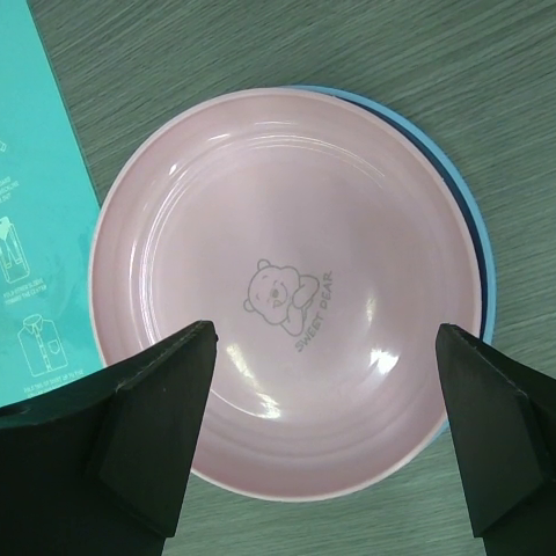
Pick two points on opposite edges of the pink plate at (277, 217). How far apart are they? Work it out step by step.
Real span ≈ 19.2 cm
Edge pixels: (160, 128), (418, 451)
Span in the image = √((418 - 160)² + (451 - 128)²) = 413 px
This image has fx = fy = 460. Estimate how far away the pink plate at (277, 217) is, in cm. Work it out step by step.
Distance = focal length · real span / span in the image = 460 · 19.2 / 413 = 21.4 cm
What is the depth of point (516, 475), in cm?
8.6
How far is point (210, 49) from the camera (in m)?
0.257
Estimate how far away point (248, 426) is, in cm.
24.6
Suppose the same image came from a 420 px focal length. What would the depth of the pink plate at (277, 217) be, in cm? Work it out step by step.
Distance = focal length · real span / span in the image = 420 · 19.2 / 413 = 19.5 cm
